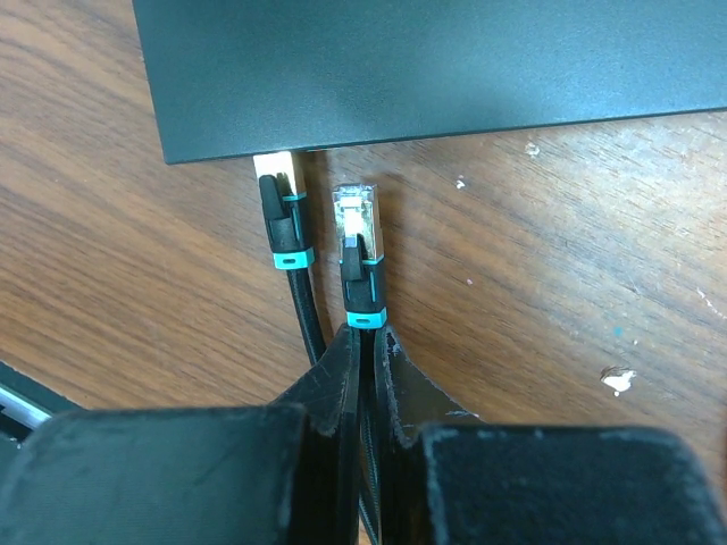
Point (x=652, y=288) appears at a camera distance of 129 mm.
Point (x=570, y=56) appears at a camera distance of 94 mm.
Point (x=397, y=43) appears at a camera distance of 101 mm.
